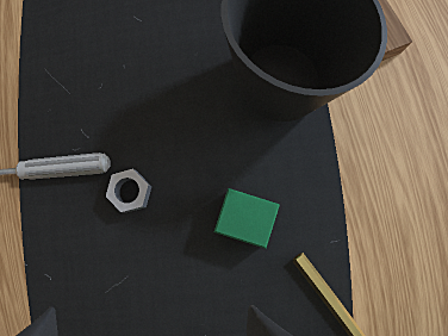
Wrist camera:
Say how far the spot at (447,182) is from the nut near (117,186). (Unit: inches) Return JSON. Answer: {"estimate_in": 9.6}
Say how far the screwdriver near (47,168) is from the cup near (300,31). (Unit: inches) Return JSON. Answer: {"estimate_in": 7.8}
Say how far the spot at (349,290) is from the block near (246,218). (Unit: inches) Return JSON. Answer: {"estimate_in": 3.7}
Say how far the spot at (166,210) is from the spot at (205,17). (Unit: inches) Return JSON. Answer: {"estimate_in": 5.8}
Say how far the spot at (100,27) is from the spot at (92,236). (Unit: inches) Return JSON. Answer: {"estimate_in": 6.3}
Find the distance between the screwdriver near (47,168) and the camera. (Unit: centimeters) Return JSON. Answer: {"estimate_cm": 24.4}
